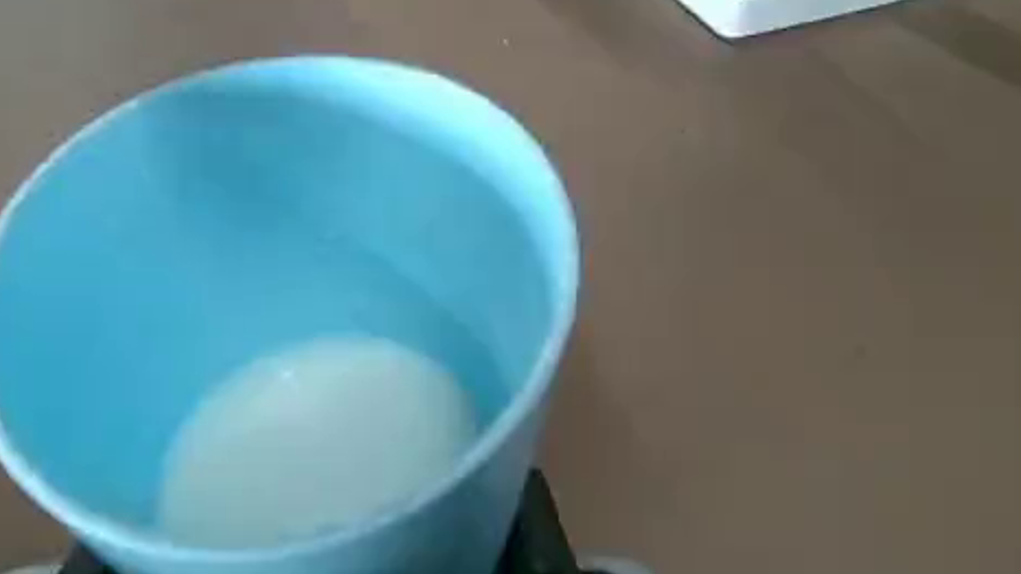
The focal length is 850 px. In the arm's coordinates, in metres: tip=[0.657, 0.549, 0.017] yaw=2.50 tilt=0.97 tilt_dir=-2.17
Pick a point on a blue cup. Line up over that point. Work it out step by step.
Blue cup: pixel (277, 373)
Where the gripper would land: (339, 497)
Offset right in the picture ≈ -0.011 m
Offset up in the picture ≈ 0.017 m
Picture right, in the arm's axes = (cos(yaw), sin(yaw)) = (cos(2.50), sin(2.50)) = (-0.801, 0.598)
Picture up, in the arm's axes = (-sin(yaw), cos(yaw)) = (-0.598, -0.801)
Move = offset right × picture right + offset up × picture up = -0.011 × (-0.801, 0.598) + 0.017 × (-0.598, -0.801) = (-0.001, -0.020) m
Target = tip + move = (0.657, 0.549) + (-0.001, -0.020) = (0.656, 0.529) m
Distance to move = √((-0.001)² + (-0.020)²) = 0.02002 m
Lined up to begin with (within 0.02 m)? 0.02002 ≥ 0.02, so no
